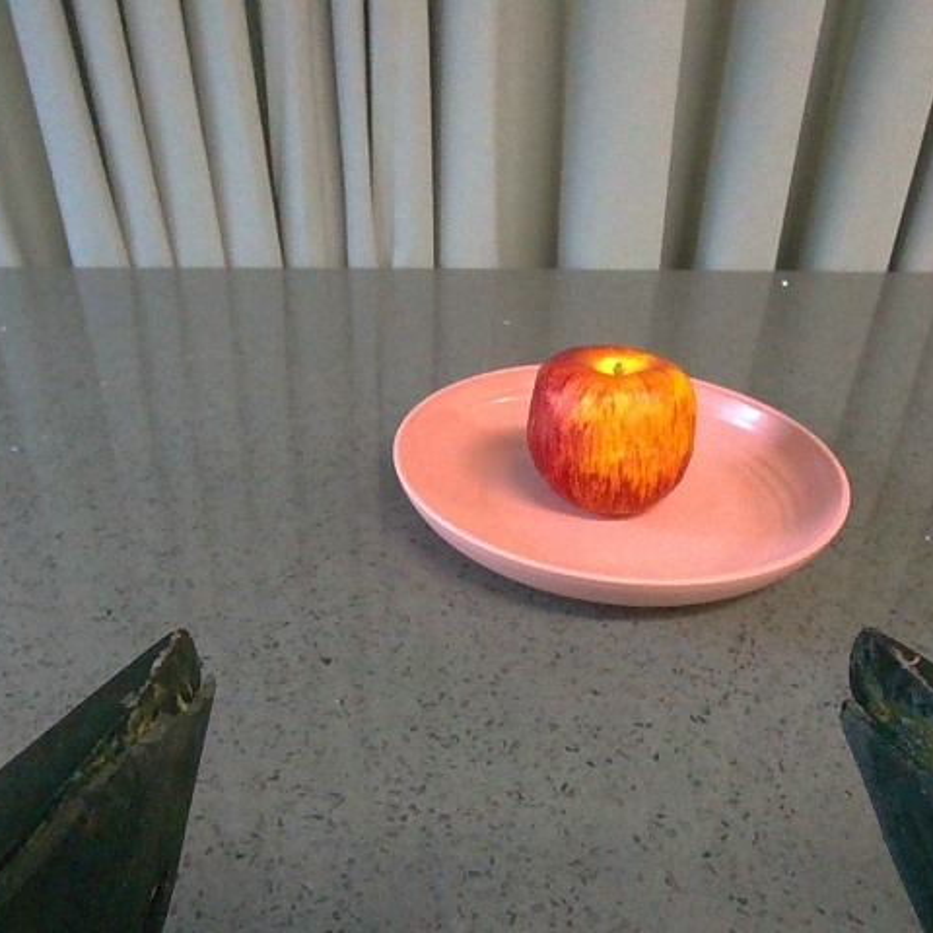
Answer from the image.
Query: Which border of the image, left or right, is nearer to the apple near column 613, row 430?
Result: right
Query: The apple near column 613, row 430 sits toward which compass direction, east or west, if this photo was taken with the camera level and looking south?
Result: west
